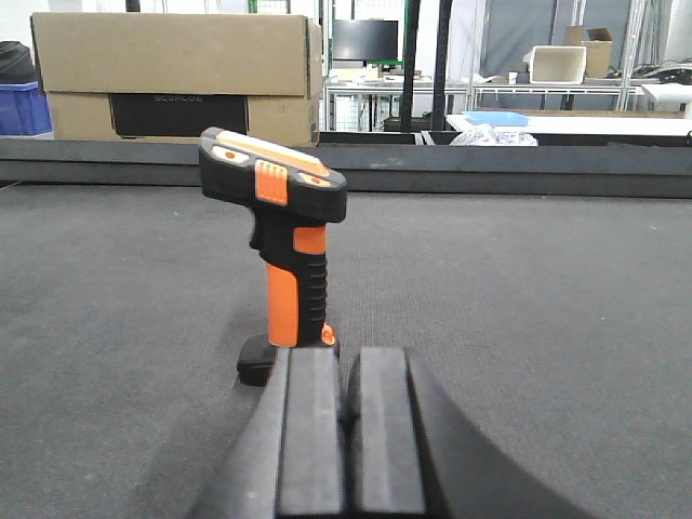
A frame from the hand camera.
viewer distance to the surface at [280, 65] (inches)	37.7
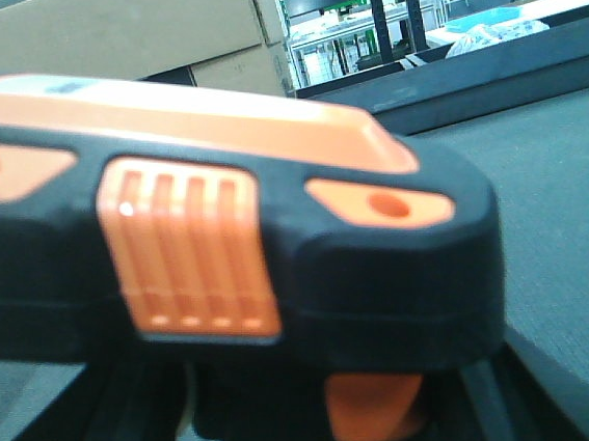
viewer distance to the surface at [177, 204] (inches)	2.5
